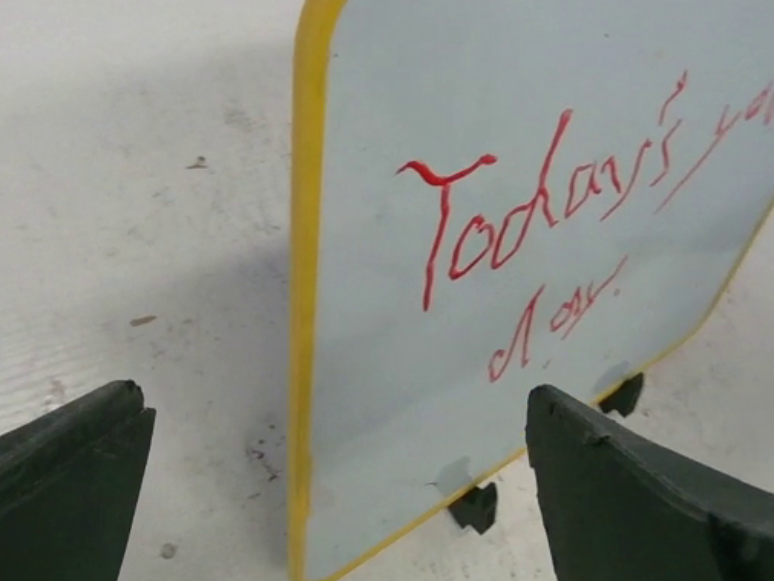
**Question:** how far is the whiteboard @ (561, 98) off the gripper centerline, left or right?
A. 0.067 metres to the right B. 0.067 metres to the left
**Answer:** A. 0.067 metres to the right

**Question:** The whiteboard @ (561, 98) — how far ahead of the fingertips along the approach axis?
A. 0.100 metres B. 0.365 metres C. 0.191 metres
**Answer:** A. 0.100 metres

